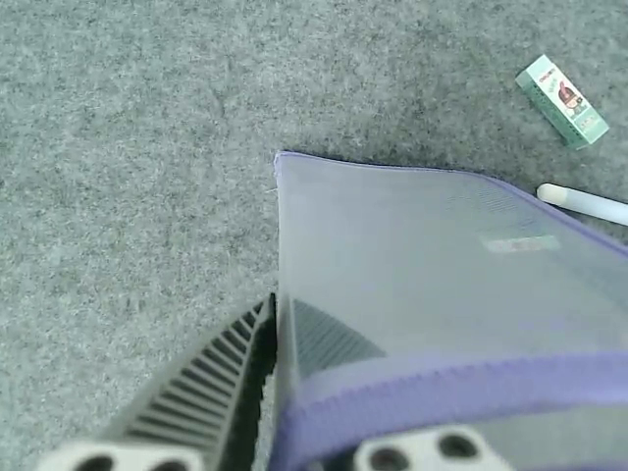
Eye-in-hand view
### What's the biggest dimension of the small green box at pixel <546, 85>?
Approx. 2.3 inches

